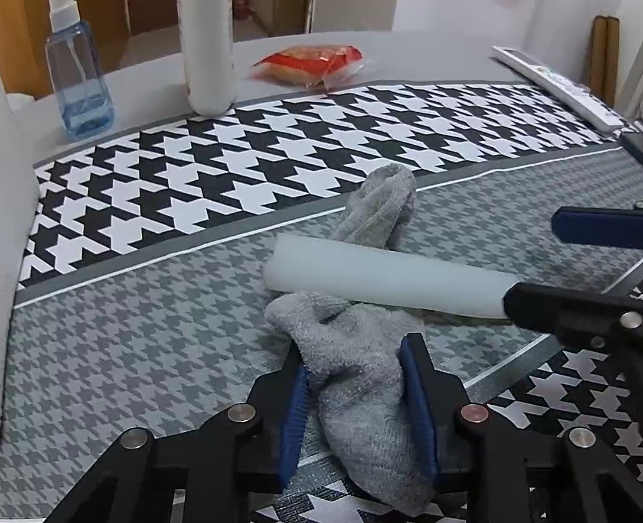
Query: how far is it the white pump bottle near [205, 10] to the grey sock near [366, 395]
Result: about 8.8in
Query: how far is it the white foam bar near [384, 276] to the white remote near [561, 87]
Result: about 13.8in
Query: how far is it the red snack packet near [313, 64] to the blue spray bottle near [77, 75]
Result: about 7.3in
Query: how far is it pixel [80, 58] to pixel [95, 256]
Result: about 6.0in
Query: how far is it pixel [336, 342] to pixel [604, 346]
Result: about 3.3in
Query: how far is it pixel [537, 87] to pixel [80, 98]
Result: about 17.9in
